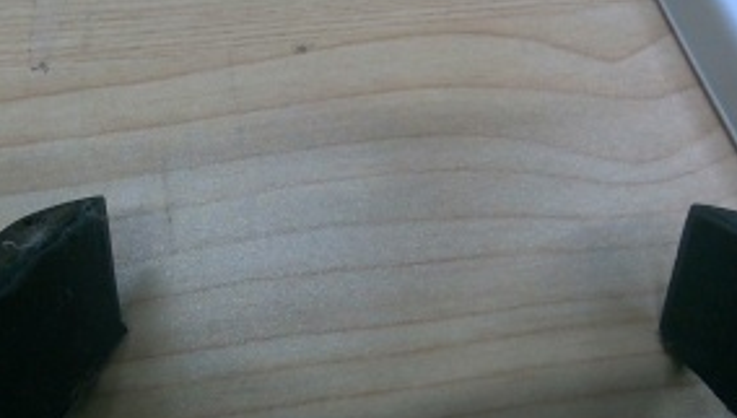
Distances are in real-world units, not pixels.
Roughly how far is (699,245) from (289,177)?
0.221ft

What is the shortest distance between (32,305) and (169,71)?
64 mm

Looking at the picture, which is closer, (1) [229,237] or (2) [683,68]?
(1) [229,237]

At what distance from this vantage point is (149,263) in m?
0.099

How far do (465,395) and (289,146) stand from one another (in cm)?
5.5

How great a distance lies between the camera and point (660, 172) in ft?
0.366

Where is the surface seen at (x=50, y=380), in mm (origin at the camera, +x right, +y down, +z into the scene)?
(-40, 22, 69)

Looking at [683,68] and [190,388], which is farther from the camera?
[683,68]

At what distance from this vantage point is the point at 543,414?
3.63 inches

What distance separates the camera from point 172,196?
104 mm

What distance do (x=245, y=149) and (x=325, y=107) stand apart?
18mm

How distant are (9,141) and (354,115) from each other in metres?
0.069

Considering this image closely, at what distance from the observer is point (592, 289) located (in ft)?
0.332

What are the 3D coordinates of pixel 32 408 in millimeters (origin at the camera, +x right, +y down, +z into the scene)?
(-41, 24, 66)

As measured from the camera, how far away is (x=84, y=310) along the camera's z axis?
7.6 cm

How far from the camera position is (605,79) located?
0.120m

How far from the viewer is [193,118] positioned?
111 mm

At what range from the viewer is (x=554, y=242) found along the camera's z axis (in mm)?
104

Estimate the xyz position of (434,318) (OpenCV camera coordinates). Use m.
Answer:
(0.011, 0.019, 0.098)

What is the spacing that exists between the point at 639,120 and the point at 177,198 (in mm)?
93

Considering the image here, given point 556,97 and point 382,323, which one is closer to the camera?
point 382,323
